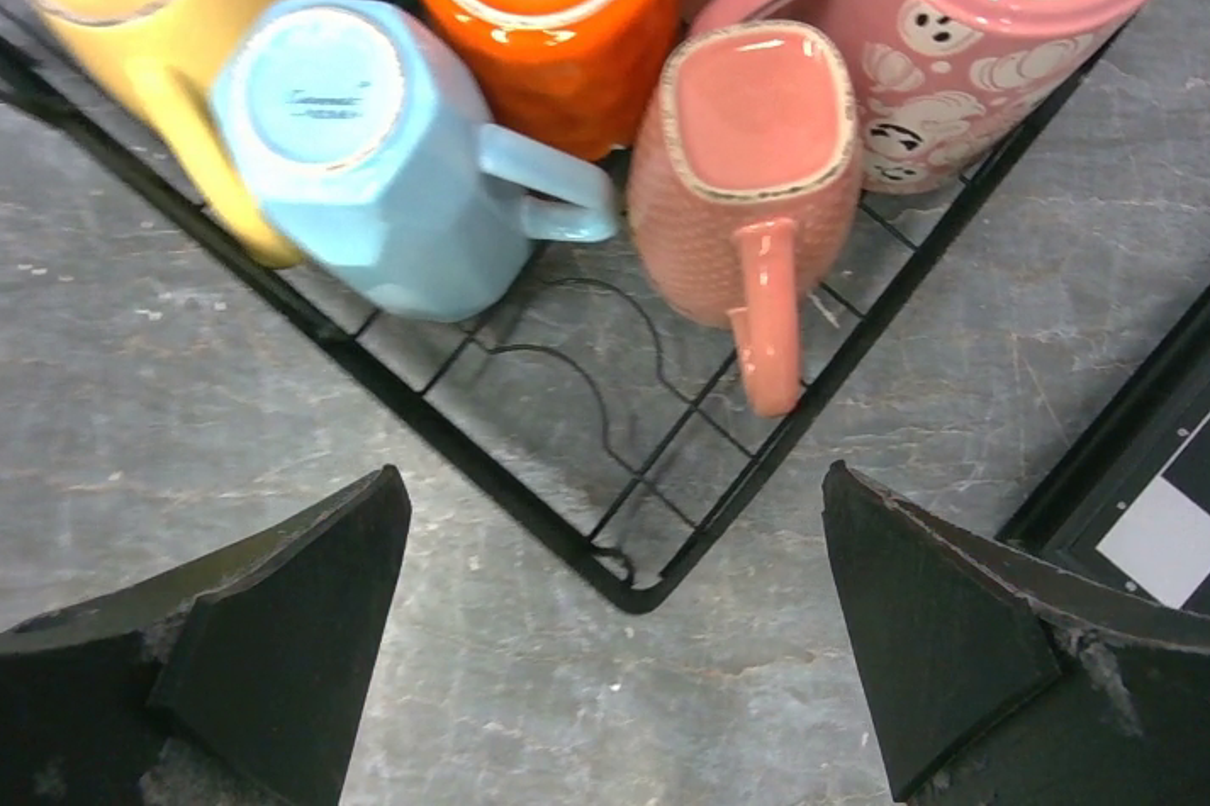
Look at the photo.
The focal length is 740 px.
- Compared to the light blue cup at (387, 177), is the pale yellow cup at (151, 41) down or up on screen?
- up
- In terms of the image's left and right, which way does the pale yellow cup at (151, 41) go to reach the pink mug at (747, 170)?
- right
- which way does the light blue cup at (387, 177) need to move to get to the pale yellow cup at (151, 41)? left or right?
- left
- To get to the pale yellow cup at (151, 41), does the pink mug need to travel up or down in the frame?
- up
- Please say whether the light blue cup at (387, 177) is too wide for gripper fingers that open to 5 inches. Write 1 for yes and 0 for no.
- 0
